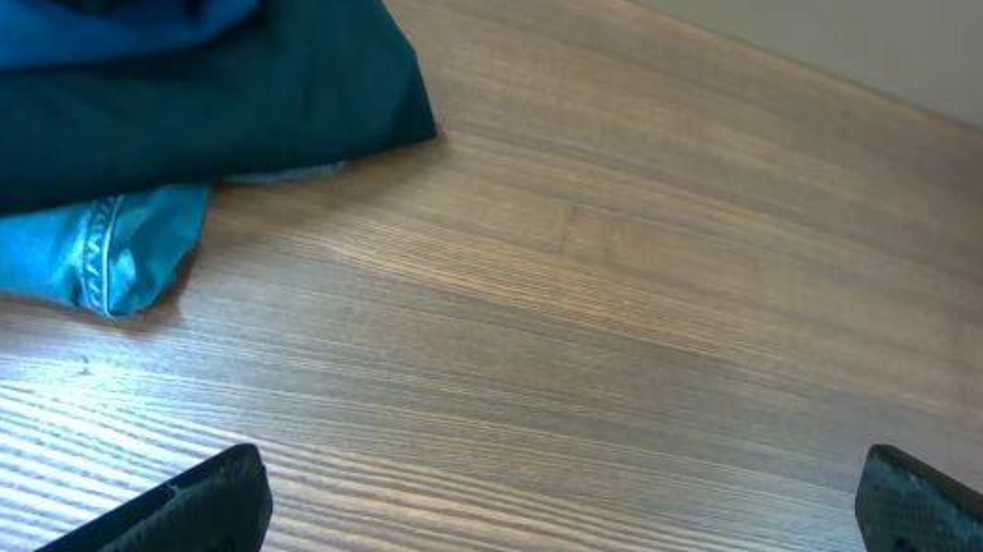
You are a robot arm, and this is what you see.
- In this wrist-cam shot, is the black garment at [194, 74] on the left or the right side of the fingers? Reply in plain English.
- Left, I think.
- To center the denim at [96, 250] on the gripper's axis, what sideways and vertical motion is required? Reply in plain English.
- You'd move 24.2 centimeters left and 6.0 centimeters down.
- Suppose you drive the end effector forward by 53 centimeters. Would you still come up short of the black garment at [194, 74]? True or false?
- False.
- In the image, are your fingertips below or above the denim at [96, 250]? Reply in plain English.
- In the image, the fingertips are below the denim at [96, 250].
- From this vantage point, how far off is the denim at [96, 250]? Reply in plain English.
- Looks like 31.0 centimeters.
